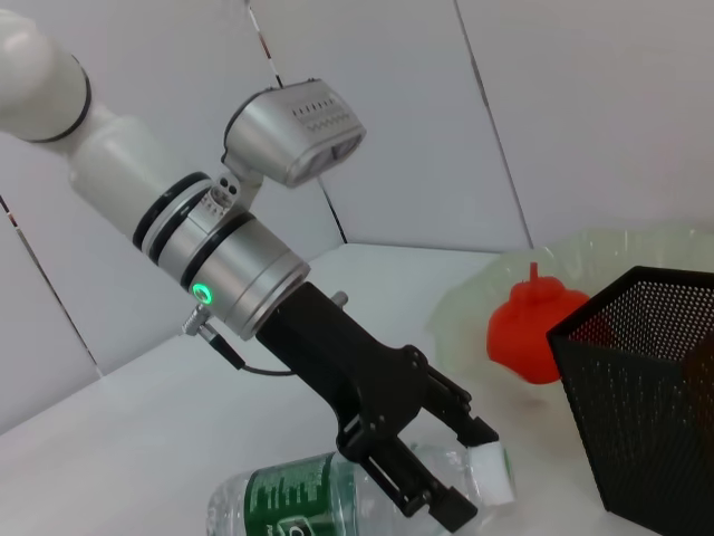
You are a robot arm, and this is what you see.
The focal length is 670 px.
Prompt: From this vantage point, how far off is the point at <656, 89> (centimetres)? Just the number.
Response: 53.4

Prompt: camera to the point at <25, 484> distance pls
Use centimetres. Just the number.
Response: 67.4

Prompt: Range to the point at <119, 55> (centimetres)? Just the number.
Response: 88.1

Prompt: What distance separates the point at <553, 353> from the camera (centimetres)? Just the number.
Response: 32.7

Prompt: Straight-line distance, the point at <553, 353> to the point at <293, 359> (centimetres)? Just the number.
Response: 12.9

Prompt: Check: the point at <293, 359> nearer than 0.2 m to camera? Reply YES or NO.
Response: NO.

